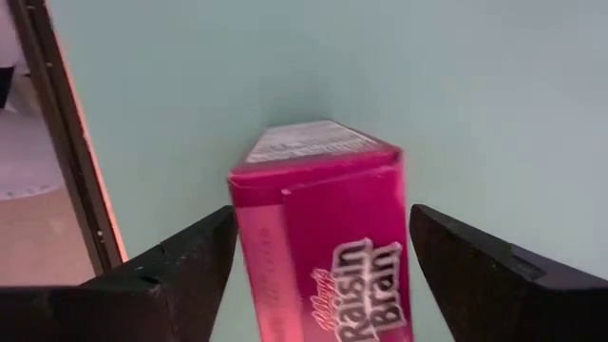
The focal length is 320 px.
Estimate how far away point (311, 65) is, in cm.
18.3
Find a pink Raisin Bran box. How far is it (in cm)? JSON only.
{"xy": [323, 228], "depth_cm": 8.2}
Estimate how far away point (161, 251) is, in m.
0.07
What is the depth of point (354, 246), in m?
0.08
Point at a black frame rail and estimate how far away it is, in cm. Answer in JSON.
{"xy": [66, 151], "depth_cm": 19.5}
